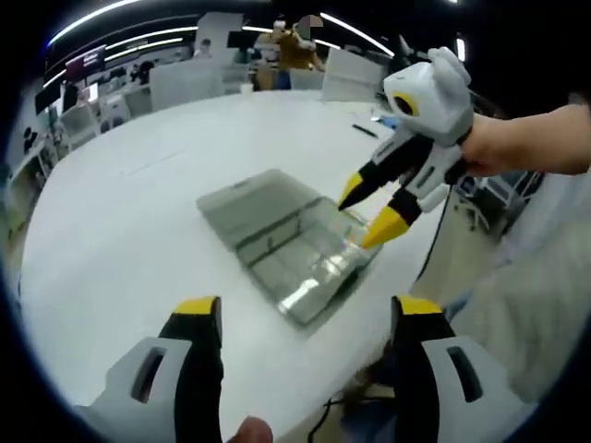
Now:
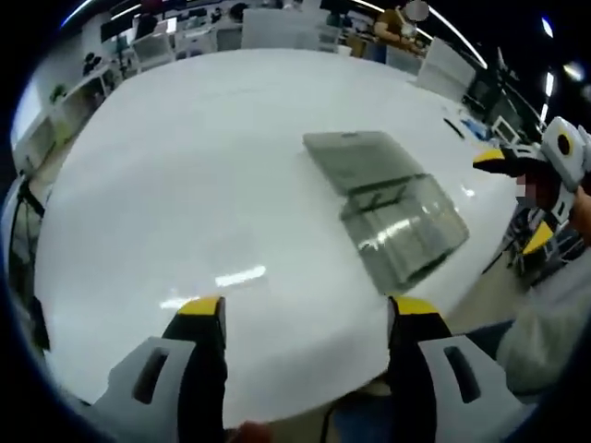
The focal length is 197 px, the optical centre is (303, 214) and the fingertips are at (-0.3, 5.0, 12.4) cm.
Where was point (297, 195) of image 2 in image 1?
[201, 259]
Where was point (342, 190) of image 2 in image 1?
[231, 246]
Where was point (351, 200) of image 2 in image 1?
[238, 254]
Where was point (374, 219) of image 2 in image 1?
[276, 260]
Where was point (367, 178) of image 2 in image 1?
[257, 225]
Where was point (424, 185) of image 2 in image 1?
[322, 209]
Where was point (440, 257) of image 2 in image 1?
[353, 274]
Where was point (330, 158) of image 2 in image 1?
[221, 216]
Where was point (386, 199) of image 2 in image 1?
[285, 237]
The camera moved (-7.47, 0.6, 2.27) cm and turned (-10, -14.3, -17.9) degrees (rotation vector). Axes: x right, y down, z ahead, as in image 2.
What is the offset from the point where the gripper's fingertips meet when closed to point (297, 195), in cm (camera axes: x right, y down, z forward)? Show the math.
Match in image 1: (201, 259)
Lens distortion: too large to triangulate
Estimated depth ≈ 25.0 cm
Right of the camera = (x - centre x) × depth / focal length = (297 - 303) × 25.0 / 197 = -0.8 cm
Down from the camera = (y - centre y) × depth / focal length = (195 - 214) × 25.0 / 197 = -2.4 cm
Offset = (right, down, depth) - fingertips = (-0.8, -2.4, 25.0) - (-0.3, 5.0, 12.4) = (-0.5, -7.4, 12.6) cm
Between the fingers? no
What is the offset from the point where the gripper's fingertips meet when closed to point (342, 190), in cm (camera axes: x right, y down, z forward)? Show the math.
Match in image 1: (231, 246)
Lens distortion: too large to triangulate
Estimated depth ≈ 21.9 cm
Right of the camera = (x - centre x) × depth / focal length = (342 - 303) × 21.9 / 197 = 4.3 cm
Down from the camera = (y - centre y) × depth / focal length = (190 - 214) × 21.9 / 197 = -2.7 cm
Offset = (right, down, depth) - fingertips = (4.3, -2.7, 21.9) - (-0.3, 5.0, 12.4) = (4.6, -7.7, 9.5) cm
Between the fingers? no
